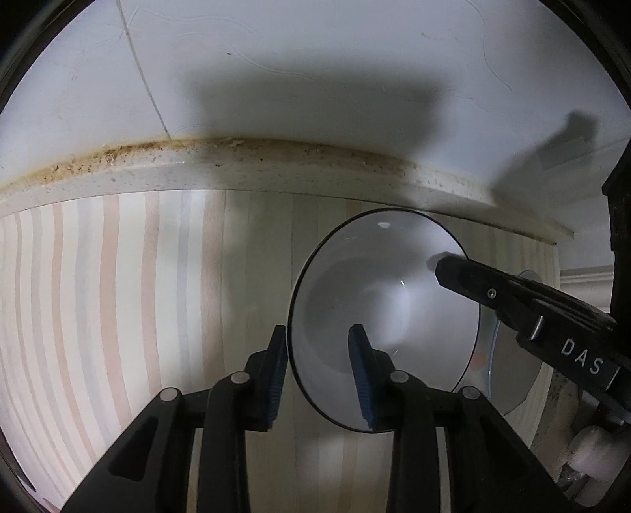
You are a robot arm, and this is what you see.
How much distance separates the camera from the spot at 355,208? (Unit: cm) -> 20.3
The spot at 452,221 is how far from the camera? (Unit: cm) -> 23.4
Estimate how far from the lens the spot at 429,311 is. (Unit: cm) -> 16.5
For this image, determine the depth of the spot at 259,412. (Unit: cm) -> 6.7
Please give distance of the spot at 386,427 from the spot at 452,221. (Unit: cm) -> 23.5
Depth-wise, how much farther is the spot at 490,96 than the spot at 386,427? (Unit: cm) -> 2.1
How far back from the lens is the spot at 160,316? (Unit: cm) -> 15.3
